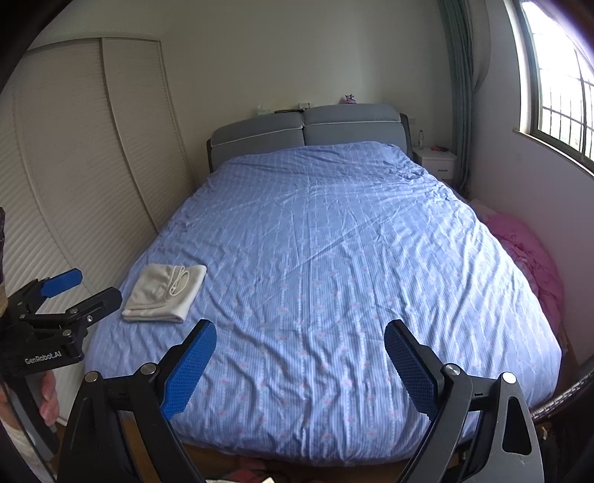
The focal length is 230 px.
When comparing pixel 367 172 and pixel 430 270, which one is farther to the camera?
pixel 367 172

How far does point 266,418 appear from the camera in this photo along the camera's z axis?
398 millimetres

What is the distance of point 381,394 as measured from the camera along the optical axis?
396 millimetres

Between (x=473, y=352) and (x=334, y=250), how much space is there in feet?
1.775

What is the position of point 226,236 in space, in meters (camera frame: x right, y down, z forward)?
(-0.318, -0.076, 0.948)

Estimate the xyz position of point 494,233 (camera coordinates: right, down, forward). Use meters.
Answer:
(1.342, -0.137, 1.154)

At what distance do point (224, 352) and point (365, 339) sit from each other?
35.3cm

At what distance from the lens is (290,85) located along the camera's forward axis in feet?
5.741

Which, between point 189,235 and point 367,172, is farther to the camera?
point 367,172

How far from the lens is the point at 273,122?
177.4 cm

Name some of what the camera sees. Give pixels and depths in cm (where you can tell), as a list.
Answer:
- white nightstand [436, 162]: 180.6 cm
- louvred wardrobe [74, 186]

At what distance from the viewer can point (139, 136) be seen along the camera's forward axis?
1442 mm

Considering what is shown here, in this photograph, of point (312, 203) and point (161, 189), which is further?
point (161, 189)

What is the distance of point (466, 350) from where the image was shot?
1.323ft

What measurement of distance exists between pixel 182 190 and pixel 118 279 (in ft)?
4.098

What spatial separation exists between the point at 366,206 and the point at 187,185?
208.9cm

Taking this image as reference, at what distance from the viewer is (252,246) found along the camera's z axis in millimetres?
857

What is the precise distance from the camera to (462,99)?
1291mm
